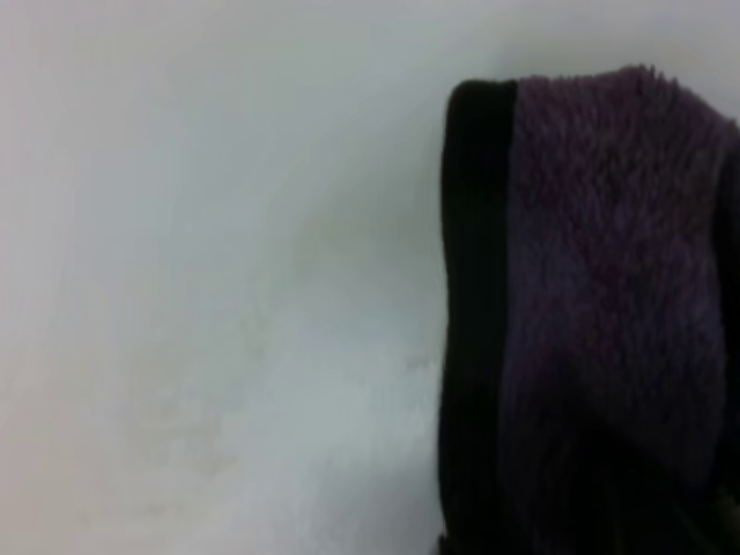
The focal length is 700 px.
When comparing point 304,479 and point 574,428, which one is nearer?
point 574,428

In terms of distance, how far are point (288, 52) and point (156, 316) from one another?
0.197ft

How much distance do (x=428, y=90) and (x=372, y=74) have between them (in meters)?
0.01

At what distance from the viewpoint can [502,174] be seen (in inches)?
5.12

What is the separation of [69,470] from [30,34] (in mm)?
91

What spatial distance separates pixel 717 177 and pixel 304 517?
97 millimetres

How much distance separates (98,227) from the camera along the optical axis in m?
0.15

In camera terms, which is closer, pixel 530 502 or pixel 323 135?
pixel 530 502

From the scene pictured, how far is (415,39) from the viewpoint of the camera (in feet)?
0.47

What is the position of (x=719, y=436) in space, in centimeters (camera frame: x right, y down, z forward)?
(5.7, 2.4, 11.3)

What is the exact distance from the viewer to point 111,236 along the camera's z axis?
0.476 feet

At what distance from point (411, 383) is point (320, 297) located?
25mm

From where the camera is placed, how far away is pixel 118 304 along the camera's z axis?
0.14 m

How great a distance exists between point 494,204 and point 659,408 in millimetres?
45

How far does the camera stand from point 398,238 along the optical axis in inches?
5.52

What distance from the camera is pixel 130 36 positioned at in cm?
14.7

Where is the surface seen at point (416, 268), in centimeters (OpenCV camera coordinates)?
(1.1, -0.3, 14.0)

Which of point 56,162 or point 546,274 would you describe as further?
point 56,162

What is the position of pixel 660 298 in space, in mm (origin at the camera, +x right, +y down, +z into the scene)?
(49, 3, 117)

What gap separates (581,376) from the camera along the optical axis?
0.391ft

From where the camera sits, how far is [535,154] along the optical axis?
0.12 m
